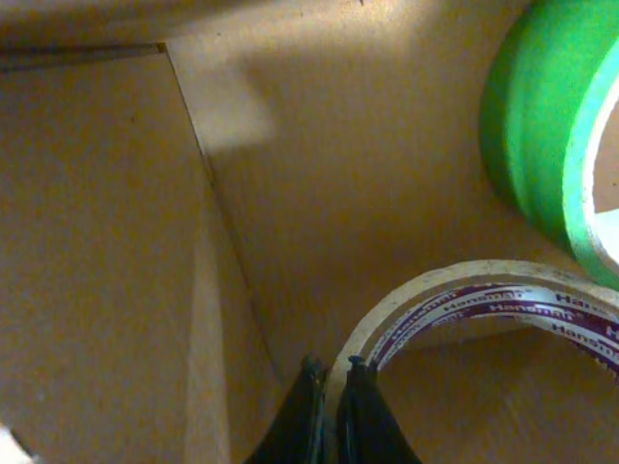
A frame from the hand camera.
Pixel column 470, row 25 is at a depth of 0.119 metres.
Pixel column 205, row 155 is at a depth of 0.135 metres.
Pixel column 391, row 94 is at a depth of 0.127 metres.
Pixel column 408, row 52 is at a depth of 0.122 metres.
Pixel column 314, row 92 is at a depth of 0.127 metres.
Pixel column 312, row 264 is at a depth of 0.153 metres.
